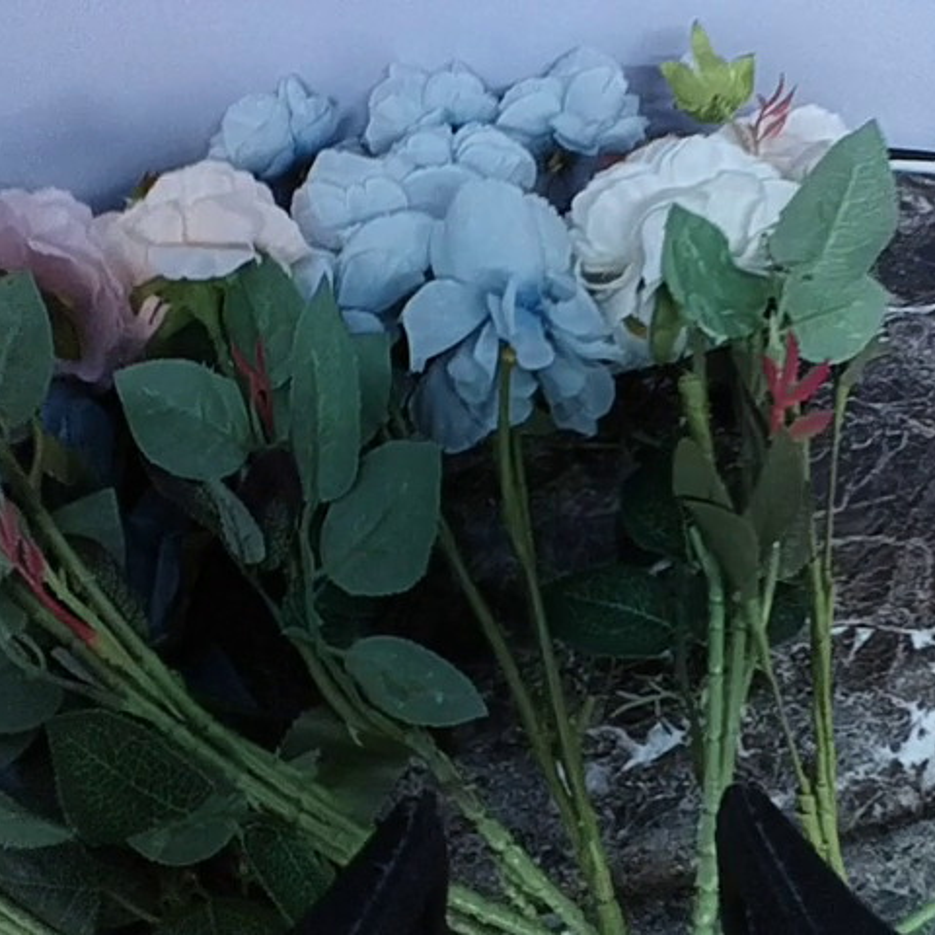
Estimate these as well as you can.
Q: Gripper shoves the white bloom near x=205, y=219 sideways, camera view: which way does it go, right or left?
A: left
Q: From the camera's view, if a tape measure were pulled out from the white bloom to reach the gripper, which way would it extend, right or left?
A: right
